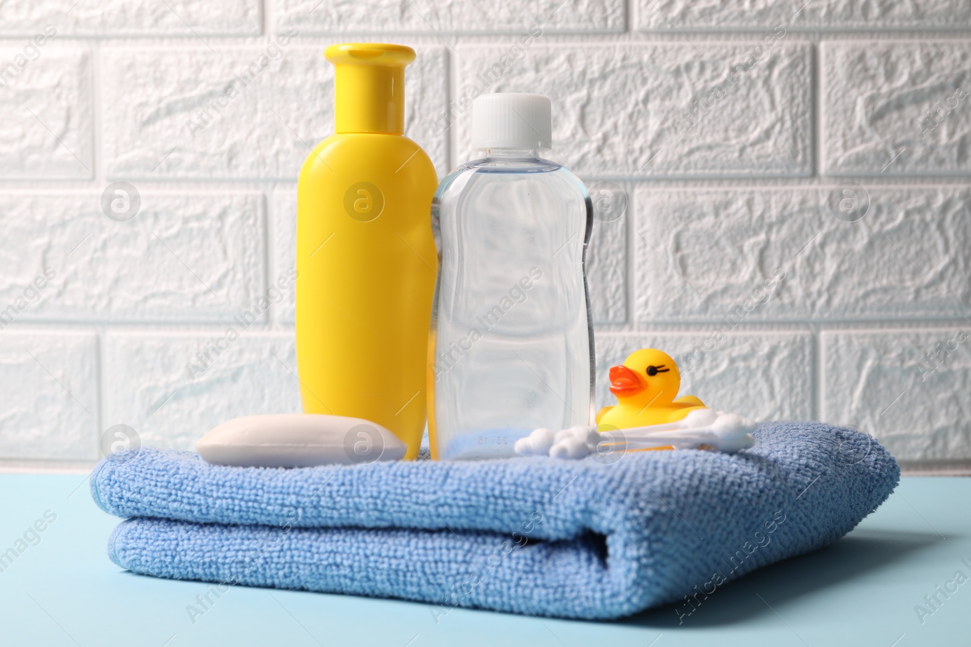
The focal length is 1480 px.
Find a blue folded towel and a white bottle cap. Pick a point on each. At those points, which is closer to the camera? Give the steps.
Blue folded towel: pixel (499, 521), depth ≈ 52.6 cm
White bottle cap: pixel (511, 121), depth ≈ 62.8 cm
Comparison: 52.6 < 62.8
Answer: blue folded towel
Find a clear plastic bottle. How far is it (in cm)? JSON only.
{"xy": [510, 288], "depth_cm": 64.1}
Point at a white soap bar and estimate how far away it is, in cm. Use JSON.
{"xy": [298, 442], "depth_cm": 58.4}
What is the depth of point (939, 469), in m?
0.852
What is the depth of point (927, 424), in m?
0.846
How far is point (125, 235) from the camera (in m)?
0.872
